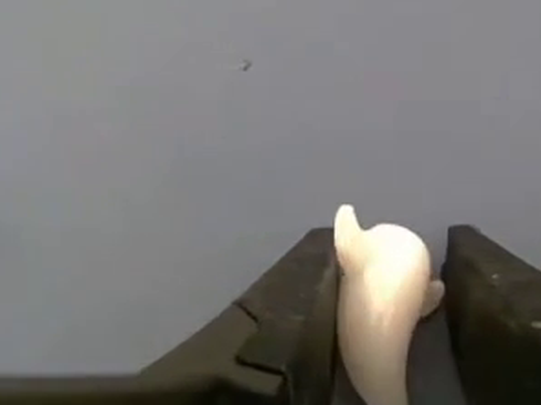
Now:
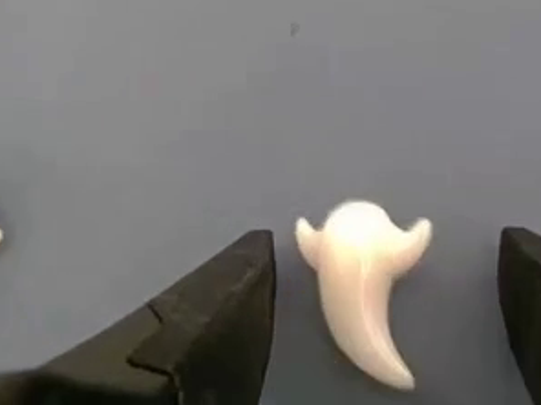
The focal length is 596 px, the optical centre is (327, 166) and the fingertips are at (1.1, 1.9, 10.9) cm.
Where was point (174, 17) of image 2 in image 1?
[127, 46]
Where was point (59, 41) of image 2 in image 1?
[1, 76]
